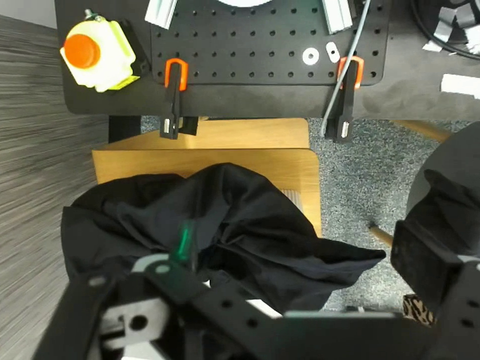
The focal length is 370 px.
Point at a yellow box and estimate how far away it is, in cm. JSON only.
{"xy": [107, 60], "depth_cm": 46.5}
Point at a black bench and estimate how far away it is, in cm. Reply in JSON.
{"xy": [255, 103], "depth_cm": 49.7}
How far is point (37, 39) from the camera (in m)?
0.77
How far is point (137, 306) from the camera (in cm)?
11.1
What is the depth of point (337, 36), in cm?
44.8
